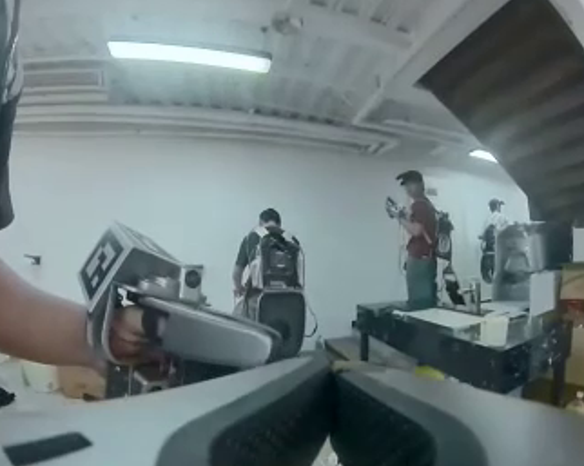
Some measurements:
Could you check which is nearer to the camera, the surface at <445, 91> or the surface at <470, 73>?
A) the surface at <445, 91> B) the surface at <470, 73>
B
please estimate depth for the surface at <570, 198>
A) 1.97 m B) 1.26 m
A
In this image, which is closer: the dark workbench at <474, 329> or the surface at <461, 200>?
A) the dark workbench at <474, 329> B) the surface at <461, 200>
A
